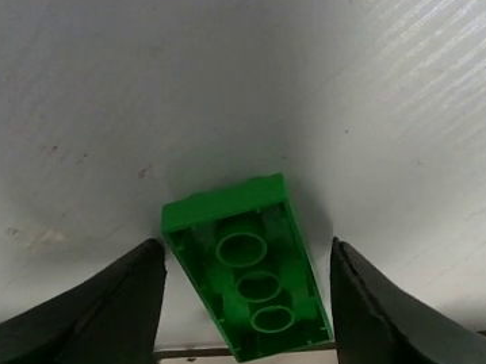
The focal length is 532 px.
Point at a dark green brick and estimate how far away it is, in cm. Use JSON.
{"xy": [247, 273], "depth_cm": 14.2}
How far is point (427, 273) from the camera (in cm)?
16.9
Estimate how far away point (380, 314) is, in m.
0.09
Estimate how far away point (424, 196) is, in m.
0.15
